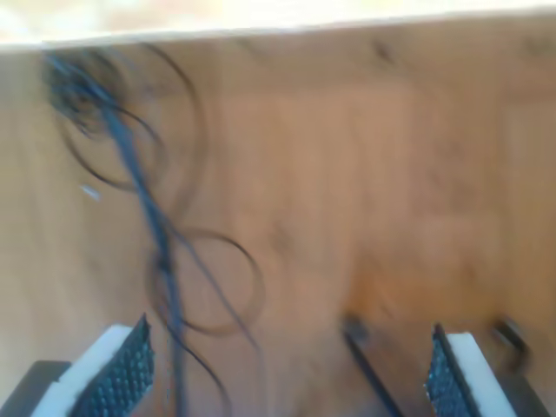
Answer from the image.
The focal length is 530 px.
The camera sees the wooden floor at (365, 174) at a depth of 30 cm.
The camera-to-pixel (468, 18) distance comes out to 28 cm.
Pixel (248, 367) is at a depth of 32 cm.
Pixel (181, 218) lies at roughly 30 cm from the camera.
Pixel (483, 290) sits 31 cm from the camera.
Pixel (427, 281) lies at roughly 31 cm from the camera.
